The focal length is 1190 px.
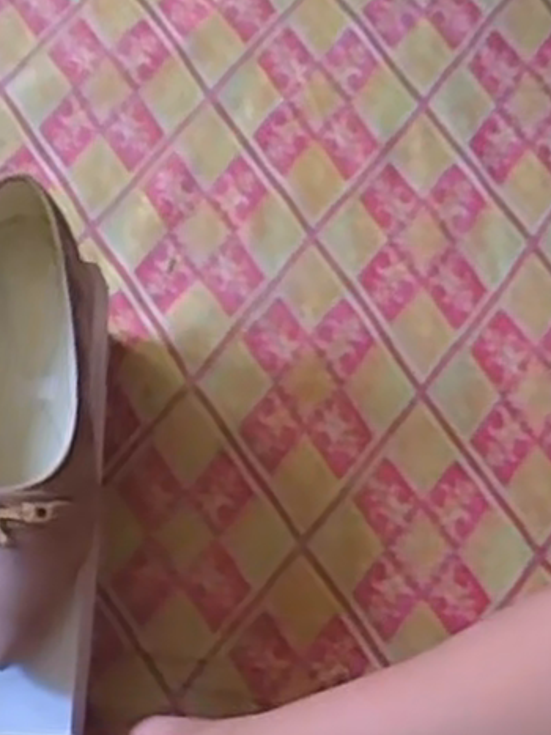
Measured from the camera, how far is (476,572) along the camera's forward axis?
0.74 metres

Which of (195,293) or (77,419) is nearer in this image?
(77,419)

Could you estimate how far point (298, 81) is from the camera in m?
0.88

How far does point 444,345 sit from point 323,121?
7.44 inches

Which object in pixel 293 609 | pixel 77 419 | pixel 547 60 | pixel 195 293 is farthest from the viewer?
pixel 547 60

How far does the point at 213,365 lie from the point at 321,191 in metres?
0.15

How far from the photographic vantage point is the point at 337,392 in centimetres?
78.7

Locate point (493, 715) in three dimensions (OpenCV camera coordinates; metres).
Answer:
(0.088, 0.141, 0.473)

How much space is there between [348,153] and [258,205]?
0.260 ft

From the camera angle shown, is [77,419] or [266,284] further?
[266,284]

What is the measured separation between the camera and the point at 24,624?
0.59 metres

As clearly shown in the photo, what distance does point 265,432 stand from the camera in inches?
30.42

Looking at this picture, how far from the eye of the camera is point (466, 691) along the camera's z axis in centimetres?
48.4

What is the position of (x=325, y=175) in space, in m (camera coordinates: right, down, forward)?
(0.034, -0.132, 0.857)

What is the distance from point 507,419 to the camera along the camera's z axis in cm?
78.4

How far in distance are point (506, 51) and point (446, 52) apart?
43 mm

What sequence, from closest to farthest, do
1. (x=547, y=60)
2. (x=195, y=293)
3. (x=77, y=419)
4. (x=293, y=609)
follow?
(x=77, y=419)
(x=293, y=609)
(x=195, y=293)
(x=547, y=60)

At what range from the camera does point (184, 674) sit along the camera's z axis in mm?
700

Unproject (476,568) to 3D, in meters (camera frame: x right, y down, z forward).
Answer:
(0.126, 0.127, 0.742)

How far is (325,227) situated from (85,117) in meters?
0.19

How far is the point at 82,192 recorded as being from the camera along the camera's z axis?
831 millimetres

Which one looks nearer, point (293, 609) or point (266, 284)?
point (293, 609)

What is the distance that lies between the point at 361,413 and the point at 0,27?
1.281 ft
